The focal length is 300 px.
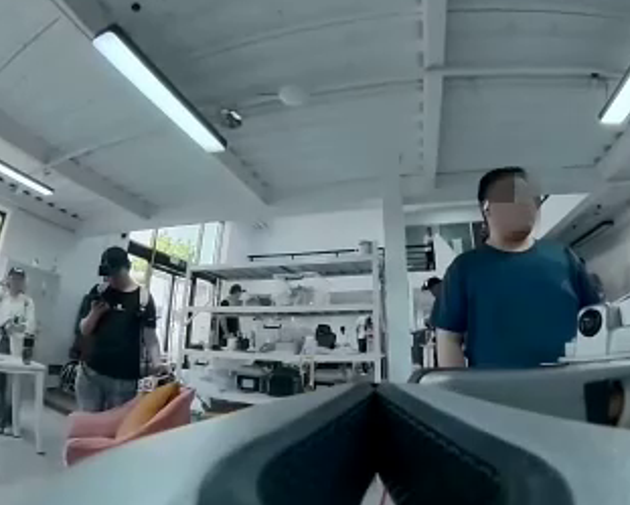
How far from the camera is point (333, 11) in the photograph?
1444mm

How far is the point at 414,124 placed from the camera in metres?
2.339

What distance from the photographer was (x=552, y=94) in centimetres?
174.0

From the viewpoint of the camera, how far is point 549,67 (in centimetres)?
138.0

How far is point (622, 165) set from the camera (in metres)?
2.138

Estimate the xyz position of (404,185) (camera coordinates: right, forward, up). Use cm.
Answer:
(95.0, 313.8, 72.3)

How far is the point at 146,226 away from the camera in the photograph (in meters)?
4.379

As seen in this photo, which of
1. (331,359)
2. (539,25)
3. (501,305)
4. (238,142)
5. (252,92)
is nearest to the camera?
(501,305)

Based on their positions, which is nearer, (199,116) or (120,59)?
(120,59)

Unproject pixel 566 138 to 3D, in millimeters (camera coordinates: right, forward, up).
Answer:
(2370, 2199, 1080)

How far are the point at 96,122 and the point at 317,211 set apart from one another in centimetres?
241.2

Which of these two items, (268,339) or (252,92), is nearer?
(252,92)

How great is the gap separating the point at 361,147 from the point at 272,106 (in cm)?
91.3

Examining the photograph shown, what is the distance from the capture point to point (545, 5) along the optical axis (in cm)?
111.3

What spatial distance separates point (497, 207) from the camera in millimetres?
880

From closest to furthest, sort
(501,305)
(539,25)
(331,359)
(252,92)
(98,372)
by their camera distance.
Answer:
(501,305)
(539,25)
(98,372)
(252,92)
(331,359)

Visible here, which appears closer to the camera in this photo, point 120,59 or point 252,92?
point 120,59

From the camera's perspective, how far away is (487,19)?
131.8 cm

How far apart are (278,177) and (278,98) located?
1248mm

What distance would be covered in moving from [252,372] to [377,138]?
2.465 m

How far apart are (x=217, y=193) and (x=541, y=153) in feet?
12.261

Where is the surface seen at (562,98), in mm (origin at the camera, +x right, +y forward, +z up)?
(1917, 1753, 1222)

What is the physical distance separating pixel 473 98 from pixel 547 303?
1864mm
